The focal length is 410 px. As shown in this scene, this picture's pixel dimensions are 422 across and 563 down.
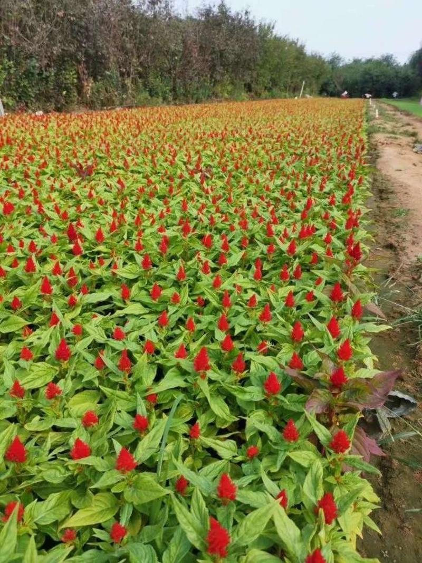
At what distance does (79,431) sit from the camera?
5.02 feet

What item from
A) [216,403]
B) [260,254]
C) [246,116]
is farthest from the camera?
[246,116]

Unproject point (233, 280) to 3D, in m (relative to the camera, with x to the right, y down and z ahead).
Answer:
(0.14, -0.01, 2.50)

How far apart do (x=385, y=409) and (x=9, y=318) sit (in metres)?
2.10

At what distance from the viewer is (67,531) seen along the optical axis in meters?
1.26

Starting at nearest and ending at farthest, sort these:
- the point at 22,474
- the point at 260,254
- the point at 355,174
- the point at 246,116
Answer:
the point at 22,474 → the point at 260,254 → the point at 355,174 → the point at 246,116

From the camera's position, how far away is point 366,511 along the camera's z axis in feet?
4.71

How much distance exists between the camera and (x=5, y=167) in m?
5.27

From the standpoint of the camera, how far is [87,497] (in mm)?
1379

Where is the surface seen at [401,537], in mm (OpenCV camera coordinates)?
(774, 1038, 1646)

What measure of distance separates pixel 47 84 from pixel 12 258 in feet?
48.9

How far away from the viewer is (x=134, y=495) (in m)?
1.29

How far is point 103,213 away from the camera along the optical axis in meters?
3.82

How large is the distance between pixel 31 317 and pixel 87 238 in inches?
39.3

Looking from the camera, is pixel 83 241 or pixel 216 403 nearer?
pixel 216 403

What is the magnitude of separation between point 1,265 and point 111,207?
152 centimetres

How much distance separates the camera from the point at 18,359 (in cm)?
203

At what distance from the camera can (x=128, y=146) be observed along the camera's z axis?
6938 millimetres

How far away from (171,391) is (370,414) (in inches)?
42.4

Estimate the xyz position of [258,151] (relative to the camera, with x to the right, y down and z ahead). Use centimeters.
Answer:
(80, -217, 679)

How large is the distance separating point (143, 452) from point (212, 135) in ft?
25.4

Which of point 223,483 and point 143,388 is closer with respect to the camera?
point 223,483

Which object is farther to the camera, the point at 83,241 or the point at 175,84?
the point at 175,84
